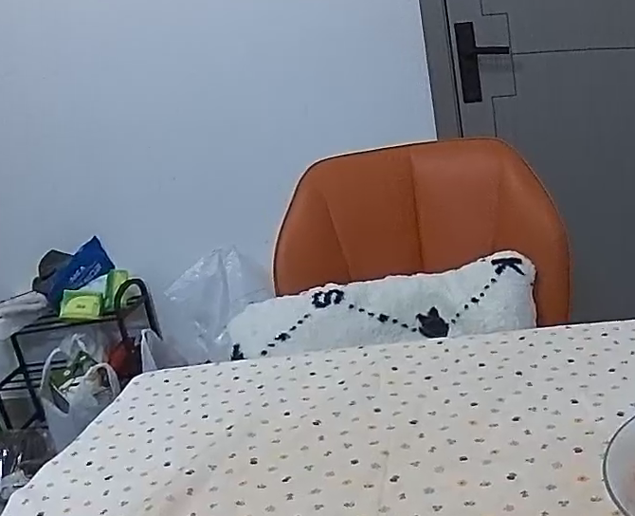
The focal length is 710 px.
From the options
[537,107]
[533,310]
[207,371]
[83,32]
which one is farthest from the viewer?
[83,32]

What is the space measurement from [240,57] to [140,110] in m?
0.361

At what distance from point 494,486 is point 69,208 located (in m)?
2.100

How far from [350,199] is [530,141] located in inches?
39.17

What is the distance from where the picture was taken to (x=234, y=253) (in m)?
2.061

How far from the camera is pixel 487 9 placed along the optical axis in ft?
6.220

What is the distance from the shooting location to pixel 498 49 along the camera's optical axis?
75.62 inches

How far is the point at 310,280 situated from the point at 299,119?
3.488 ft

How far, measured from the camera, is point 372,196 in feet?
3.898

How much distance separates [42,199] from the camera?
7.588 feet

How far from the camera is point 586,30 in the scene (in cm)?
185.6

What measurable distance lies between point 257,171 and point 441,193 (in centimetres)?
107.3

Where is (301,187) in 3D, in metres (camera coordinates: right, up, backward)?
(-0.027, 0.120, -1.194)

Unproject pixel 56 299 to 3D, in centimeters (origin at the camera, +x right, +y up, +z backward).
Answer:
(-86.1, -11.0, -222.2)

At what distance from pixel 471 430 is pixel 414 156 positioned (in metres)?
0.735

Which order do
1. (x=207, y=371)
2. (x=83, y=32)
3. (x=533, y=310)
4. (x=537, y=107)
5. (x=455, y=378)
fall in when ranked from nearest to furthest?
(x=455, y=378)
(x=207, y=371)
(x=533, y=310)
(x=537, y=107)
(x=83, y=32)

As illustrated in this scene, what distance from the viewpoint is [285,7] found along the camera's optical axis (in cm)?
201.1

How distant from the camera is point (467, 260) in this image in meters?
1.157

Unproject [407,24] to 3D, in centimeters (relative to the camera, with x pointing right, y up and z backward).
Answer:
(23.9, 68.1, -196.2)

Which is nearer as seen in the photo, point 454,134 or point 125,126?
point 454,134

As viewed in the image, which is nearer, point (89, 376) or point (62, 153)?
point (89, 376)

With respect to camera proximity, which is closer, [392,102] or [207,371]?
[207,371]

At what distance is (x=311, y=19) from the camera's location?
200.7 centimetres
